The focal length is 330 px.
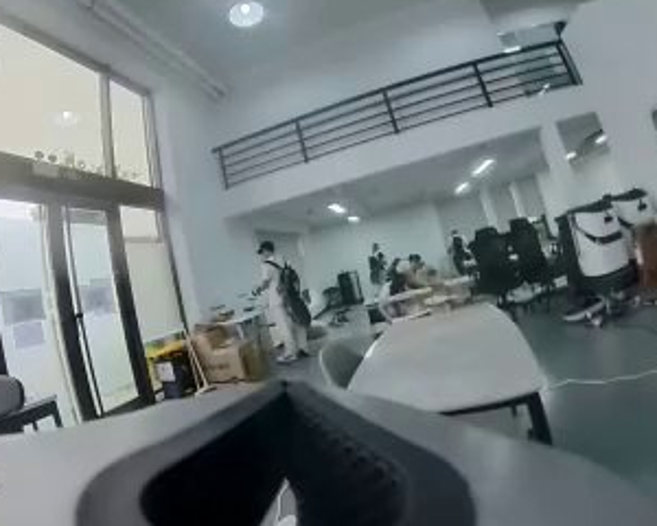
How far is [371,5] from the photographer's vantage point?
4.334m

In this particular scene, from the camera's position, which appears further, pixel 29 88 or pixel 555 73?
pixel 555 73

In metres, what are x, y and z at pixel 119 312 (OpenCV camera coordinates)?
(-2.379, 0.623, 3.339)

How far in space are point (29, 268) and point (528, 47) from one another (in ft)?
23.046

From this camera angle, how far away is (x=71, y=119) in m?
2.900

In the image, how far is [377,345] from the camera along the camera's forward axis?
1.753m

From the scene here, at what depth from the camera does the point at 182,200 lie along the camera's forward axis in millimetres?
4203

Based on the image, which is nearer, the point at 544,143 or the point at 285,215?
the point at 544,143

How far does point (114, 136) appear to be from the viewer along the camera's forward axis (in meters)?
3.531

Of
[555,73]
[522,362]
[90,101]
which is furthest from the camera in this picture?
[555,73]

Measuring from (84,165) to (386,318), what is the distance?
416.3 cm

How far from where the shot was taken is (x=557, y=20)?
3.965 m

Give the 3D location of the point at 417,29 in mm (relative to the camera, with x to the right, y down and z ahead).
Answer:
(1503, -3669, 4398)

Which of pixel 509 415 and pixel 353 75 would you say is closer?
pixel 509 415

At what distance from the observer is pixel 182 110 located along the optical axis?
175.60 inches

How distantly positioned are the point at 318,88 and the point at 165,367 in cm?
463.0

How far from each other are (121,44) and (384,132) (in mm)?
4019

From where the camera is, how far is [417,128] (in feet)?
14.555

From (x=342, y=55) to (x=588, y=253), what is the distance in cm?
452.0

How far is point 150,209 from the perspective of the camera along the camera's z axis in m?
4.001

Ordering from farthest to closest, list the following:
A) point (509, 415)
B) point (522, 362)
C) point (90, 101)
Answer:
point (90, 101), point (509, 415), point (522, 362)

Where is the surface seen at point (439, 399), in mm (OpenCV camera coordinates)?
(350, 434, 1000)

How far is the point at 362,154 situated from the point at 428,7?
9.206ft
